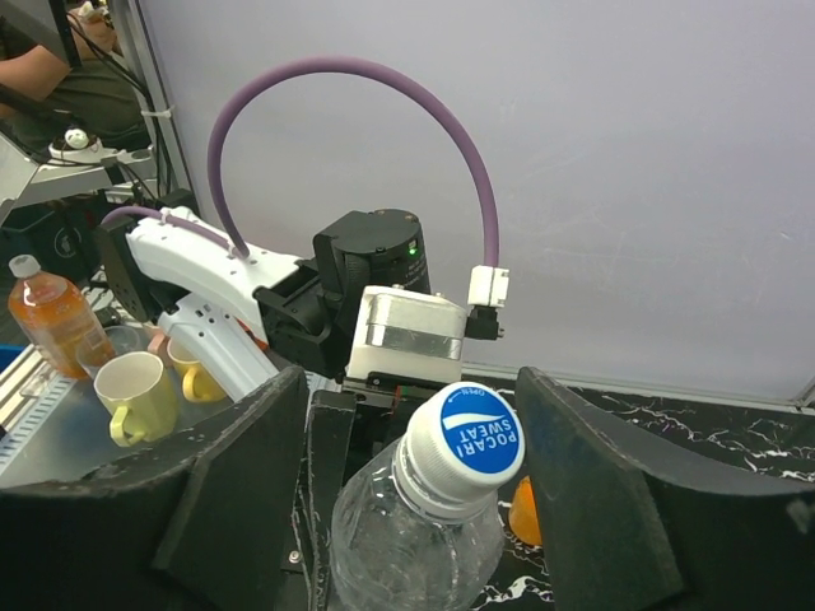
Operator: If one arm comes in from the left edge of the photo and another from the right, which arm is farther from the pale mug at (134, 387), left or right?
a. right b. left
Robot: a. right
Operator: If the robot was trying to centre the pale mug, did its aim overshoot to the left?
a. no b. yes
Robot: a. no
